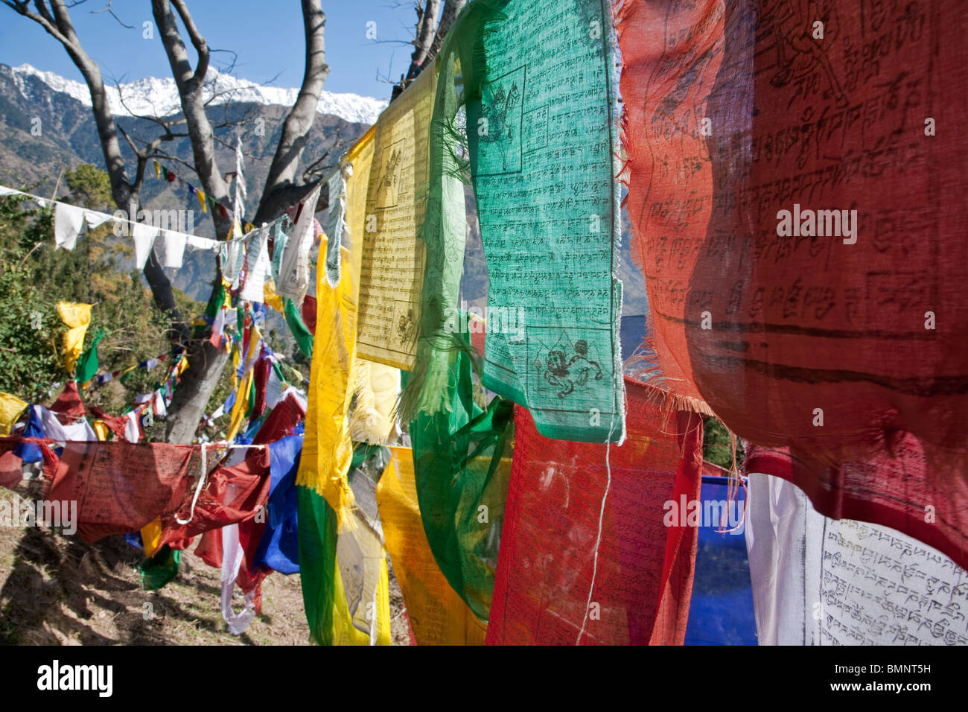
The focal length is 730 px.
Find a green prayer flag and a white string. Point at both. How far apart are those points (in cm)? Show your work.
Green prayer flag: pixel (464, 482), depth ≈ 87.9 cm
White string: pixel (600, 530), depth ≈ 63.7 cm
Difference in the image plane ≈ 12.6 cm
Depth difference = 87.9 − 63.7 = 24.2 cm
Total distance = √(difference in the image plane² + depth difference²) = √(12.6² + 24.2²) = 27.3 cm
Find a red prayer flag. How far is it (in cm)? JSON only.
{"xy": [572, 534], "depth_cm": 71.8}
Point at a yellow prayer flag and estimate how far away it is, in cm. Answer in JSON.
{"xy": [396, 227], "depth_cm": 89.5}
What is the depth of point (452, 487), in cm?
88.1
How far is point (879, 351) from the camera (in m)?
0.41
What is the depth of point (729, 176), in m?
0.49
